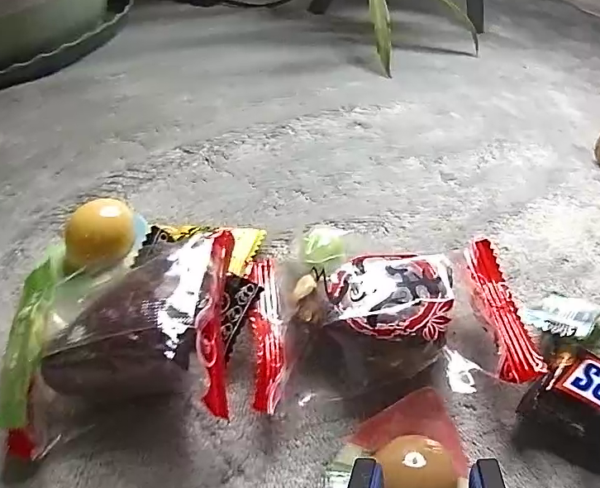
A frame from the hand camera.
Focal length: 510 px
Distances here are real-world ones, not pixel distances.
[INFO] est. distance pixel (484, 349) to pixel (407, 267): 43 millimetres.
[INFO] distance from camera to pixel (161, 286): 139 millimetres.
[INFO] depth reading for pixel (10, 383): 124 millimetres.
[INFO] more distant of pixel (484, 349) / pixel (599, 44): Pixel (599, 44).
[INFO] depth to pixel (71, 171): 220 millimetres.
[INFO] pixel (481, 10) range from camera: 359 millimetres.
